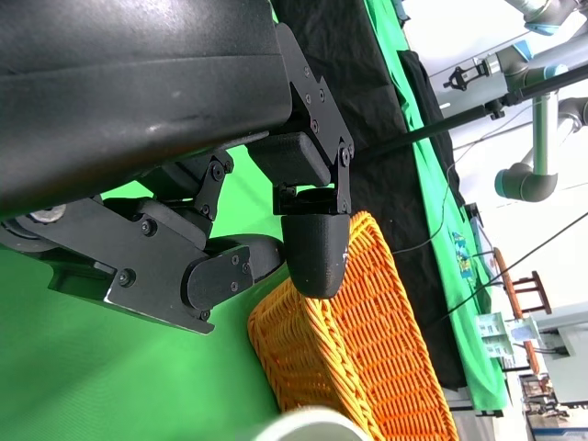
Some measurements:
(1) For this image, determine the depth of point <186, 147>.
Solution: Around 6.7 cm
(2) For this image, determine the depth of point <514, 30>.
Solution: Around 144.4 cm
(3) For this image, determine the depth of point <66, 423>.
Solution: Around 16.5 cm
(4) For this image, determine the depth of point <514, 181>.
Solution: Around 130.7 cm
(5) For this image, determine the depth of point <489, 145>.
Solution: Around 163.1 cm
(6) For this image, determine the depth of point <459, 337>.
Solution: Around 82.7 cm
